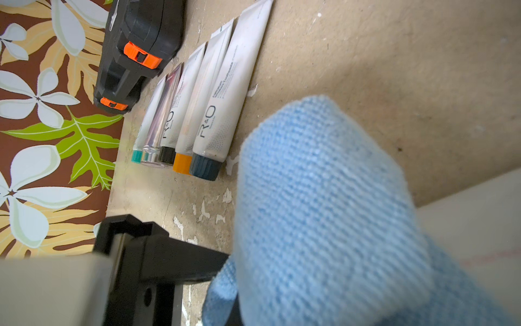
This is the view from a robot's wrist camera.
To reach the black case at column 149, row 22, which is stationary, would the blue cloth at column 304, row 175 move closer to the camera or farther from the camera? -> farther
Tell me whether the tube at column 216, row 130 has to head closer to the camera or farther from the camera to reach the black case at column 149, row 22. -> farther
What horizontal direction, left or right, takes the tube at column 216, row 130 to the blue cloth at column 304, row 175 in this picture? -> right
Someone wants to drag the blue cloth at column 304, row 175 to the cap at column 205, row 168. Do they drag it right or left in the picture? -> left
The black case at column 149, row 22 is where the blue cloth at column 304, row 175 has to end up. Which way does it move, left or right? -> left
